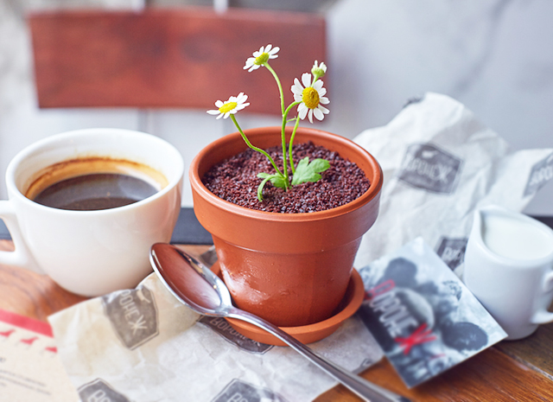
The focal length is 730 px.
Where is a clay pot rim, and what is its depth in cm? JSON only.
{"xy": [276, 214], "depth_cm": 32.6}
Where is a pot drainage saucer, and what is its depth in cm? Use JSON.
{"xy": [314, 328], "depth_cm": 36.1}
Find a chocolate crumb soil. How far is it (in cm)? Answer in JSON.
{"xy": [297, 197], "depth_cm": 35.0}
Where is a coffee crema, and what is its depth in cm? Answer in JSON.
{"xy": [94, 184], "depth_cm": 41.3}
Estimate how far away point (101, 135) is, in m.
0.420
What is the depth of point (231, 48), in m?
0.597
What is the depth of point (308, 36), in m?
0.576
